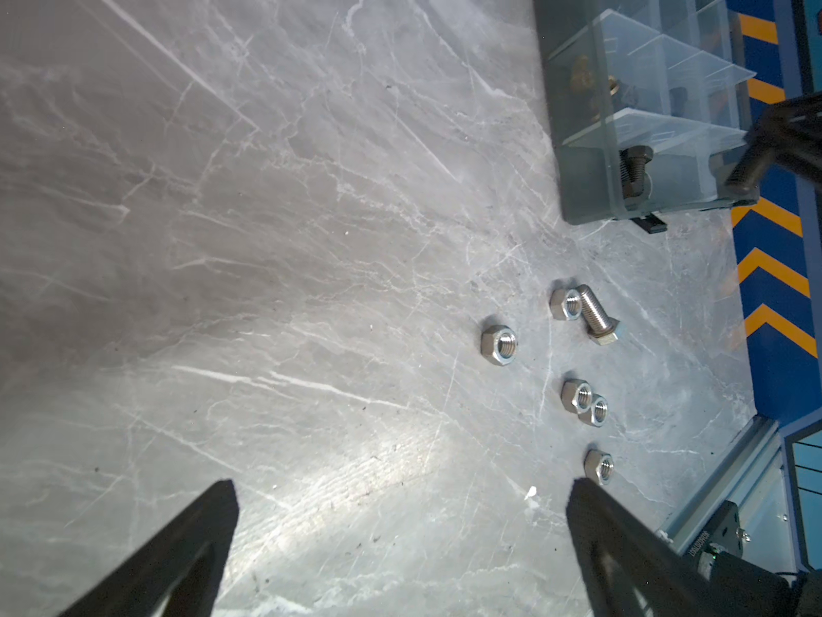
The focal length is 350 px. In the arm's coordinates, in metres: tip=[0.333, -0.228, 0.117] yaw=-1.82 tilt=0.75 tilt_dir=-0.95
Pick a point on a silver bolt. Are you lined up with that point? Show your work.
Silver bolt: pixel (598, 317)
Going straight down, the gripper lands at: (309, 421)
Offset right in the image ≈ 0.233 m
Offset up in the image ≈ 0.054 m
Image right, in the arm's axes = (cos(yaw), sin(yaw)) = (cos(-1.82), sin(-1.82)) = (-0.247, -0.969)
Image up, in the arm's axes = (-sin(yaw), cos(yaw)) = (0.969, -0.247)
Move = offset right × image right + offset up × image up = 0.233 × (-0.247, -0.969) + 0.054 × (0.969, -0.247) = (-0.005, -0.239) m
New position = tip + move = (0.333, -0.228) + (-0.005, -0.239) = (0.328, -0.467) m
Length of the move = √((-0.005)² + (-0.239)²) = 0.239 m
Lined up (within 0.02 m)? 0.239 ≥ 0.02, so no
